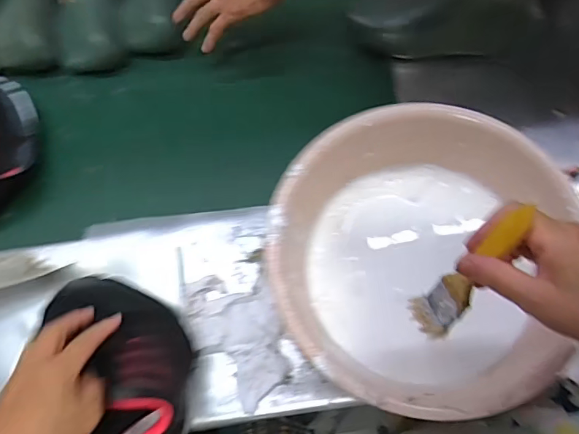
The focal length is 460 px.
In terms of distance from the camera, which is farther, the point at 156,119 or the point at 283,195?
the point at 156,119

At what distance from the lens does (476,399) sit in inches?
14.39

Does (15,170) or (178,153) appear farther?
(178,153)

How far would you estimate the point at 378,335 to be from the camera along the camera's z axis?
493 millimetres

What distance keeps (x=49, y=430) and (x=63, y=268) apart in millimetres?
242

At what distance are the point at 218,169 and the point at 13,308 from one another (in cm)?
32.6

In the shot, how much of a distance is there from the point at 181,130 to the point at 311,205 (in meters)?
0.321

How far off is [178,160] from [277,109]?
174 millimetres

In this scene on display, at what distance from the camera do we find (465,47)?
597mm

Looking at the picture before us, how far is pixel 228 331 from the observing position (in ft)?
1.705

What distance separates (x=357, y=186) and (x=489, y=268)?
0.244 meters

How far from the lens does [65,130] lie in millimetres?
710

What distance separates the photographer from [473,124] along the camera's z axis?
47.0 centimetres

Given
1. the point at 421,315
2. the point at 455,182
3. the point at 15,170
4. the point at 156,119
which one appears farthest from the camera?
the point at 156,119

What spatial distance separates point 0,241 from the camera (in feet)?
2.213

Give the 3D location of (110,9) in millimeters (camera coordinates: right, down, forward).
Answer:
(-265, -312, 737)

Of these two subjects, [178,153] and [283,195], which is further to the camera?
[178,153]

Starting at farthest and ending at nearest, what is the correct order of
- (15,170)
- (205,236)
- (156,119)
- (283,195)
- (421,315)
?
(156,119), (15,170), (205,236), (283,195), (421,315)

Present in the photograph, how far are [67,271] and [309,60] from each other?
44.0 centimetres

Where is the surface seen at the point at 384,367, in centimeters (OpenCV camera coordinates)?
(10.2, 16.1, 47.7)

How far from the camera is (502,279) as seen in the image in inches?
12.17

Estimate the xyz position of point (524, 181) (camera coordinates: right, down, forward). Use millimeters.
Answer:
(249, -38, 460)

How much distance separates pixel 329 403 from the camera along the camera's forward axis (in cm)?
48.3
